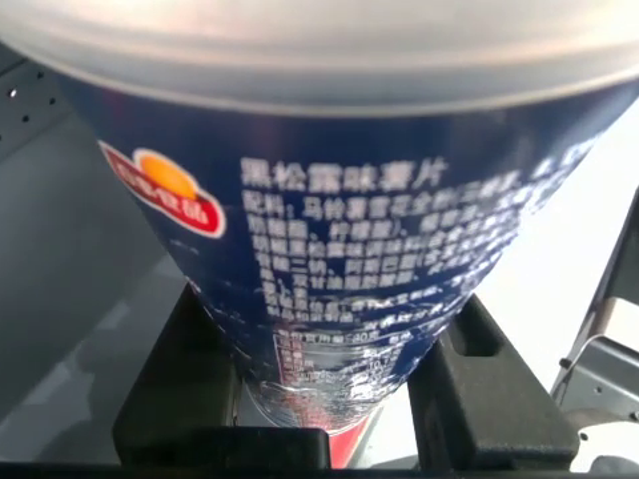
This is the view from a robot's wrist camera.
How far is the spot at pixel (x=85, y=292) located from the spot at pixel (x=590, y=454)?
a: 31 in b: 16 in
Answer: b
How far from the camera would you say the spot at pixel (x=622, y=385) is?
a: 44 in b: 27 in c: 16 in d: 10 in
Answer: c
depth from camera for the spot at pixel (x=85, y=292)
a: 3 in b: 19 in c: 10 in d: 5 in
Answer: c
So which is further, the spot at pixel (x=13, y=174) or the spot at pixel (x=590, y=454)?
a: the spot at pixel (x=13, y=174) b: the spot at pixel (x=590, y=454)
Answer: b
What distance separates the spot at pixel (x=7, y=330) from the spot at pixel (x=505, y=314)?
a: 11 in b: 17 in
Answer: b
